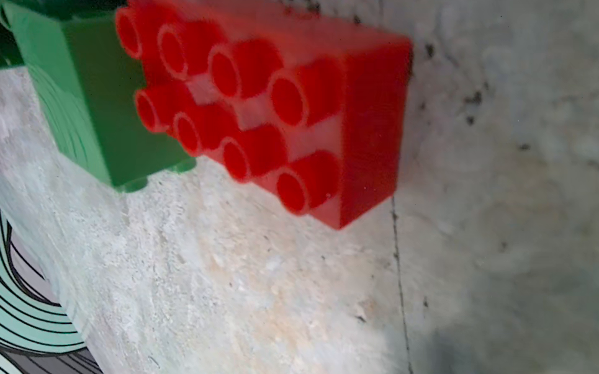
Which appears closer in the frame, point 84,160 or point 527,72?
point 527,72

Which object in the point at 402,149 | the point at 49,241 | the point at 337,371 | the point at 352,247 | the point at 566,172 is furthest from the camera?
the point at 49,241

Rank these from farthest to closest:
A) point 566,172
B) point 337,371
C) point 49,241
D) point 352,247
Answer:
1. point 49,241
2. point 337,371
3. point 352,247
4. point 566,172

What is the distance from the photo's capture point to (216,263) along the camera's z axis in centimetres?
17.6

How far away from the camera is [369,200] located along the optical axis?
85mm

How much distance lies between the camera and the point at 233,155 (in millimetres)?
91

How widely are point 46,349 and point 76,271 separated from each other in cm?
18.0

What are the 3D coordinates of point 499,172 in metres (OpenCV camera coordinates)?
(0.037, -0.003, 0.071)

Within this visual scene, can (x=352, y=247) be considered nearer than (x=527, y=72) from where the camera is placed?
No

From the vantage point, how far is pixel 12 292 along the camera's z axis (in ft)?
1.665

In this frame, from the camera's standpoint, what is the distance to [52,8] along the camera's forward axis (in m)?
0.116

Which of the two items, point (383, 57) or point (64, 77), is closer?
point (383, 57)

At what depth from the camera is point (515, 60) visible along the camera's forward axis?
63 mm

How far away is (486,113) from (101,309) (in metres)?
0.381

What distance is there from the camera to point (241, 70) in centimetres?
7.8

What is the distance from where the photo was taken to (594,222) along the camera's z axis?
61mm

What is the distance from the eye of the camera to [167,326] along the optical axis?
0.261 m

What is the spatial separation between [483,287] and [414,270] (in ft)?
0.059

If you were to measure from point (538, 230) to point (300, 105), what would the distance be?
4.7 centimetres

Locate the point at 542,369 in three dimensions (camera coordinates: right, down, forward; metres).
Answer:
(0.052, 0.036, 0.078)

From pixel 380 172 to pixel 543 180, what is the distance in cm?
3.1

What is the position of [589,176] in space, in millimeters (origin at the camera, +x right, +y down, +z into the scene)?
(46, -2, 59)

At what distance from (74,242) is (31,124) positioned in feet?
0.290
